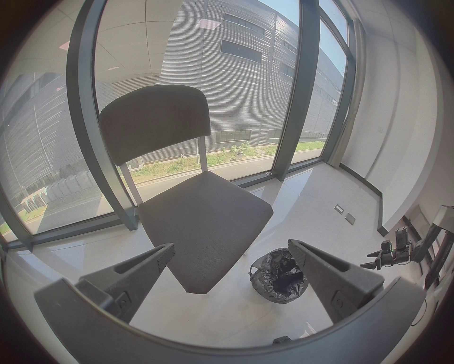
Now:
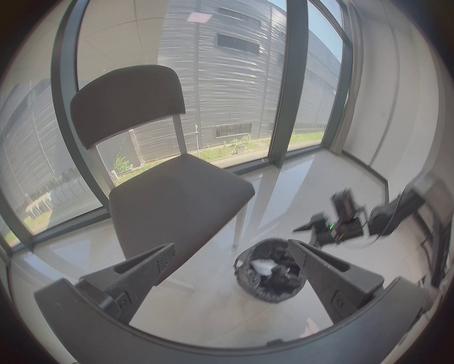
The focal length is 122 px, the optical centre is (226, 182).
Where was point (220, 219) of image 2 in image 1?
[250, 236]
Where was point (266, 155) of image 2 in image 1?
[270, 168]
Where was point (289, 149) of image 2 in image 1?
[291, 163]
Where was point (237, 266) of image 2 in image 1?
[252, 272]
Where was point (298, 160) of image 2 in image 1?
[298, 172]
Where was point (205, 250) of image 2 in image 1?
hidden
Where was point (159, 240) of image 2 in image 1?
[204, 255]
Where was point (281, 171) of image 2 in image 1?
[283, 184]
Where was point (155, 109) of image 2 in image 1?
[184, 130]
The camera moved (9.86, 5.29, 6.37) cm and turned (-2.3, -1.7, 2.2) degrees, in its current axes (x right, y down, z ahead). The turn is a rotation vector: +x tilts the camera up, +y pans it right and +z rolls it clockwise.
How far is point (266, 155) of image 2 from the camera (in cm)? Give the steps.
In image 1: (270, 168)
Lens distortion: small
Corrected for the turn = (270, 168) rotated by (2.3, 1.7, -2.2) degrees = (274, 161)
Disparity in x = 274 - 266 = 8 px, too small to triangulate
Depth by eye ≈ 128.2 cm
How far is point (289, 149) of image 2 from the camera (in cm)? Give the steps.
In image 1: (291, 163)
Lens distortion: too large to triangulate
Depth by eye ≈ 143.2 cm
